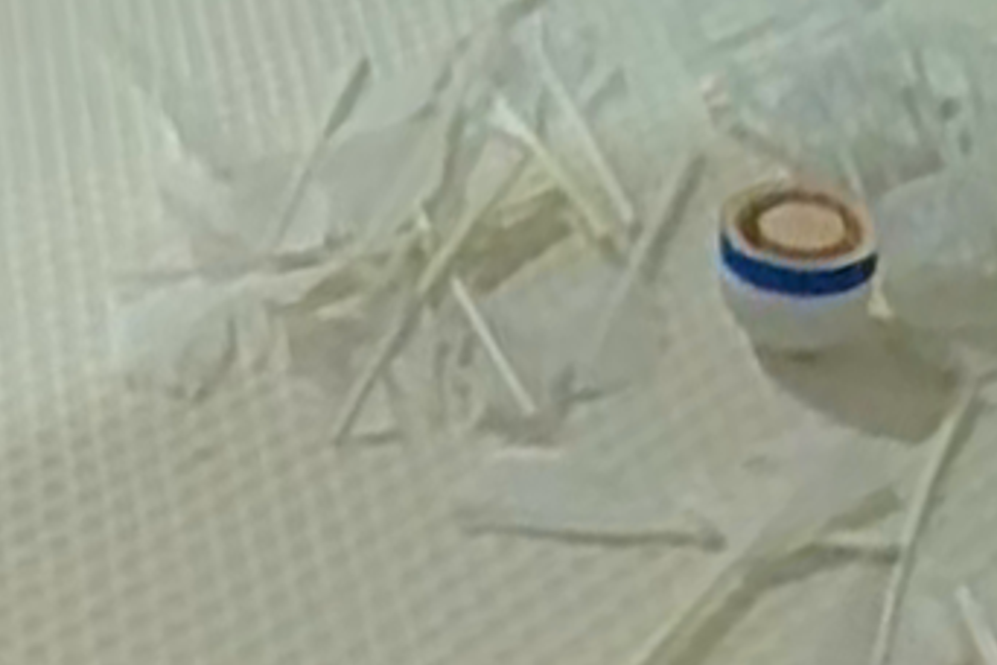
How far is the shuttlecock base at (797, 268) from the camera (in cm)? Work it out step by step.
Edge pixels: (797, 183), (797, 354)
Real size: about 2.9 cm
Size in the image = 354 - 183 = 171 px
Focal length: about 2270 px
Depth = focal length * real size / size in the image = 2270 * 2.9 / 171 = 38.5 cm
